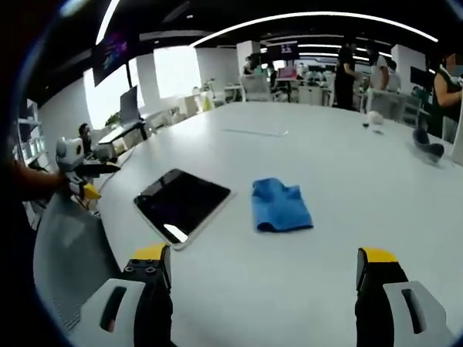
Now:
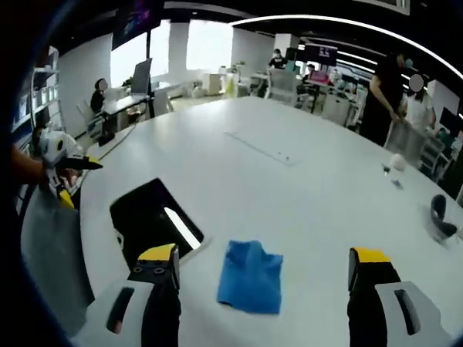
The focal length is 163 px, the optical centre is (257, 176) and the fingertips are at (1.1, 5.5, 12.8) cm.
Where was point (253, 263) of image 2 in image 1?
[277, 193]
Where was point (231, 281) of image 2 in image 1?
[263, 209]
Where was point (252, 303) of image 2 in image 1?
[286, 220]
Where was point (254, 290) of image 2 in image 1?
[285, 210]
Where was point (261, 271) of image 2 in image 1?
[285, 198]
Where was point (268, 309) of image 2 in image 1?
[302, 223]
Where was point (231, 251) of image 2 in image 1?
[257, 189]
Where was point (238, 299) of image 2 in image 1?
[274, 219]
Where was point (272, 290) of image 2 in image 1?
[299, 209]
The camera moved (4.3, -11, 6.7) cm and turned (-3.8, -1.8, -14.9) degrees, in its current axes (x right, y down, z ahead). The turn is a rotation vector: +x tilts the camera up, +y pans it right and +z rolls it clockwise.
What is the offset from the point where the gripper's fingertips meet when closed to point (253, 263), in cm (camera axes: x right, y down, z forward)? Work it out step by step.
Match in image 1: (277, 193)
Lens distortion: too large to triangulate
Depth ≈ 21.5 cm
Right of the camera ≈ -0.5 cm
Down from the camera ≈ 12.8 cm
From the fingertips = (right, down, depth) − fingertips = (-0.5, 12.8, 21.5) − (1.1, 5.5, 12.8) = (-1.6, 7.3, 8.7) cm
Is that point where the fingertips would close? no
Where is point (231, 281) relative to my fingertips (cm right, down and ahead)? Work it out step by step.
Match in image 1: (263, 209)
Lens distortion: too large to triangulate
Depth ≈ 19.4 cm
Right of the camera ≈ -3.8 cm
Down from the camera ≈ 14.8 cm
From the fingertips = (right, down, depth) − fingertips = (-3.8, 14.8, 19.4) − (1.1, 5.5, 12.8) = (-4.9, 9.3, 6.6) cm
Is that point where the fingertips would close? no
